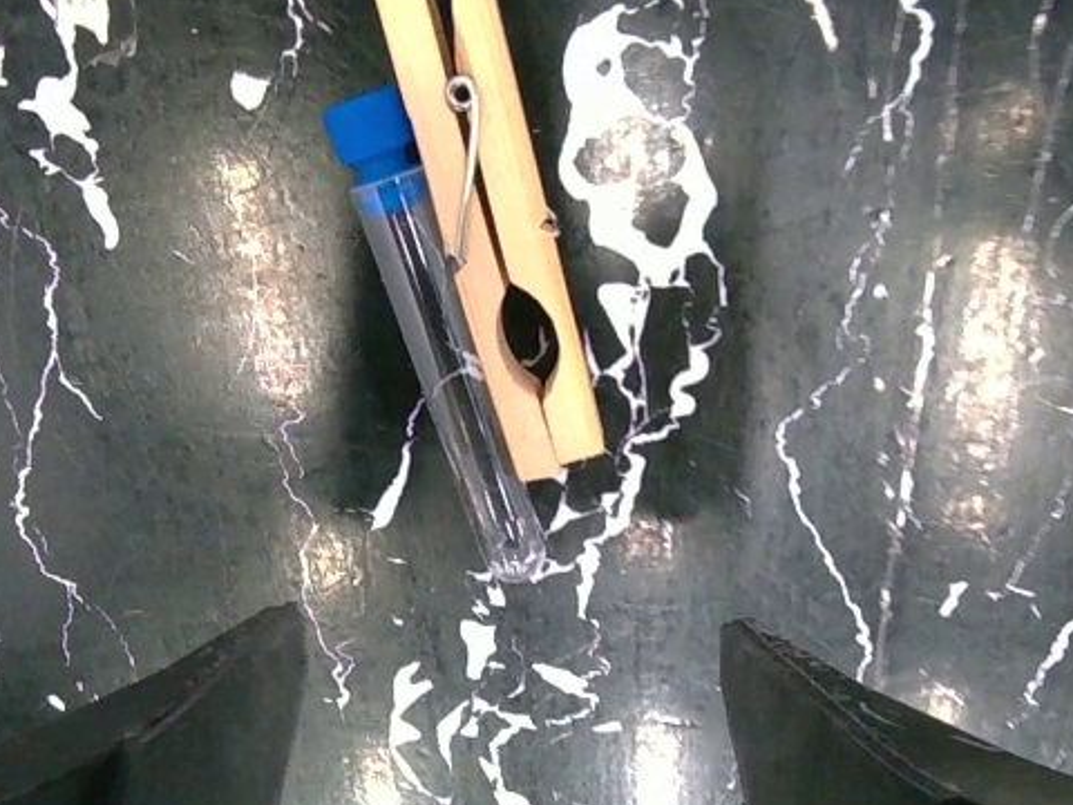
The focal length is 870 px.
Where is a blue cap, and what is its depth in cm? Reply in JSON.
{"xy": [372, 135], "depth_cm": 13.2}
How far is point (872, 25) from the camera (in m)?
0.135
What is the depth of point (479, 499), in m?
0.169
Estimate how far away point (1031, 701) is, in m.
0.193
